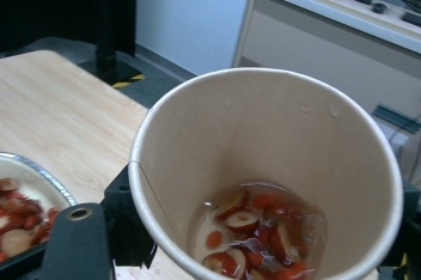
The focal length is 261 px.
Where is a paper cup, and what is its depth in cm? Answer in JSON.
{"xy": [266, 173], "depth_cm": 13.7}
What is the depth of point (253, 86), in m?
0.101
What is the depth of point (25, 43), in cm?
148.1
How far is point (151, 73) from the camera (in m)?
1.792
